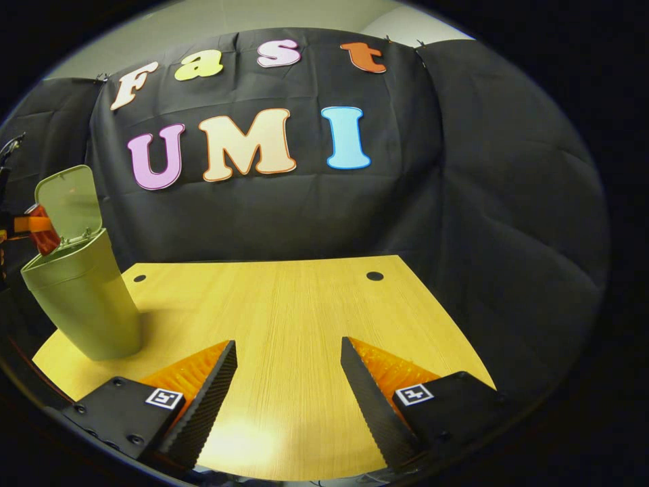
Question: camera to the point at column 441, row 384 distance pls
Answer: 7.3cm.

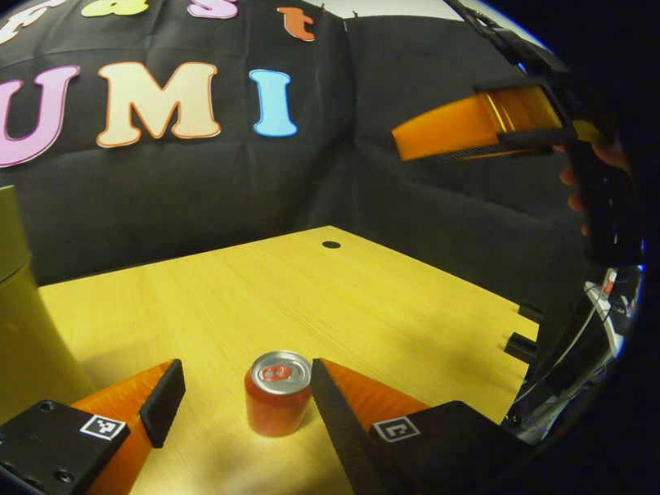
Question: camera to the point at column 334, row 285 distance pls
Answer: 50.9cm.

